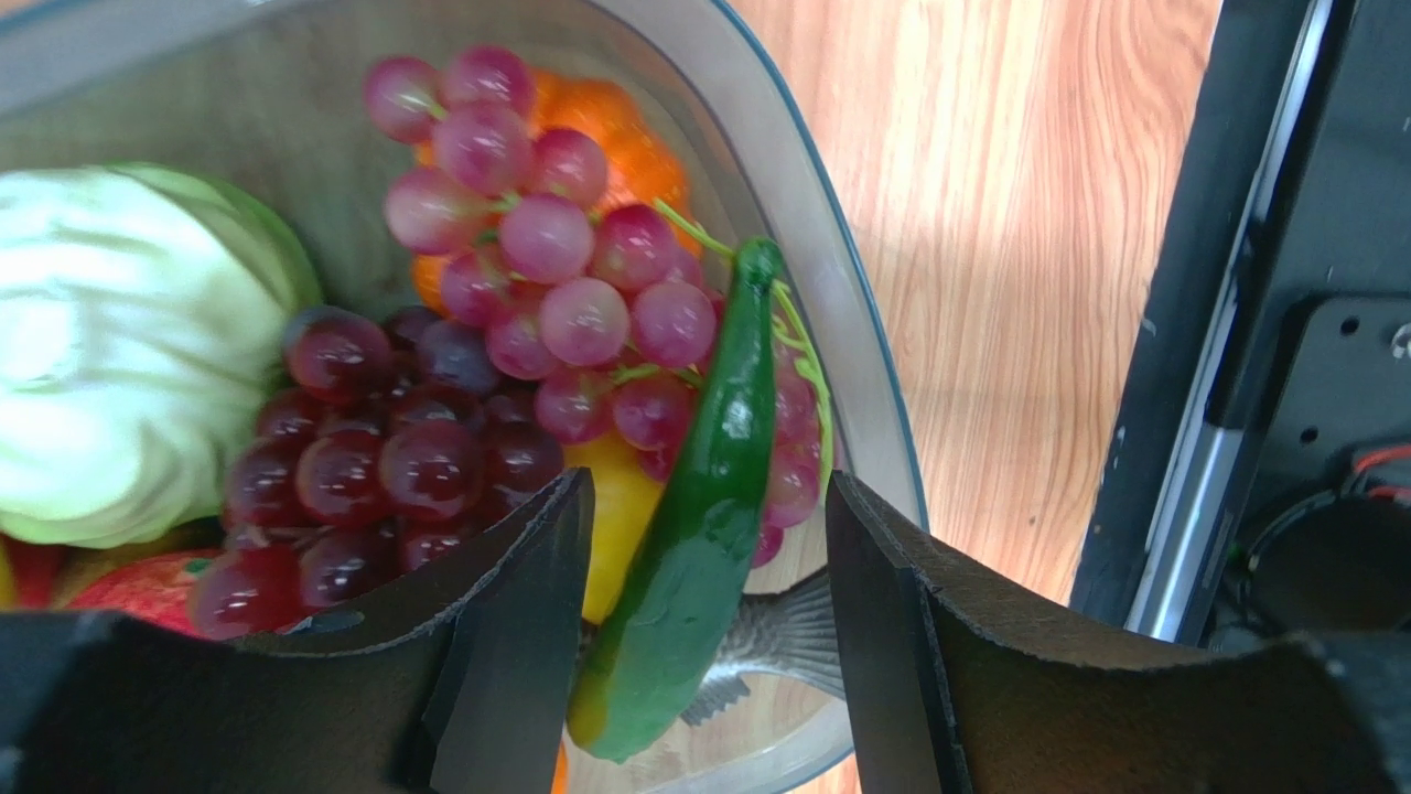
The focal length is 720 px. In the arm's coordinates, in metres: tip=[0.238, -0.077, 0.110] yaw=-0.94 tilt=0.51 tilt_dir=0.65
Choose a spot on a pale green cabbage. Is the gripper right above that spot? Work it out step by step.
Pale green cabbage: pixel (159, 282)
Spot straight below the gripper: (711, 495)
Offset right in the picture ≈ -0.119 m
Offset up in the picture ≈ 0.039 m
Picture right, in the arm's axes = (cos(yaw), sin(yaw)) = (cos(-0.94), sin(-0.94)) = (0.590, -0.808)
Picture up, in the arm's axes = (-sin(yaw), cos(yaw)) = (0.808, 0.590)
Move = offset right × picture right + offset up × picture up = -0.119 × (0.590, -0.808) + 0.039 × (0.808, 0.590) = (-0.039, 0.119) m
Goal = tip + move = (0.238, -0.077) + (-0.039, 0.119) = (0.199, 0.042) m
Distance to move = √((-0.039)² + 0.119²) = 0.125 m
Lined up (within 0.02 m)? 0.125 ≥ 0.02, so no
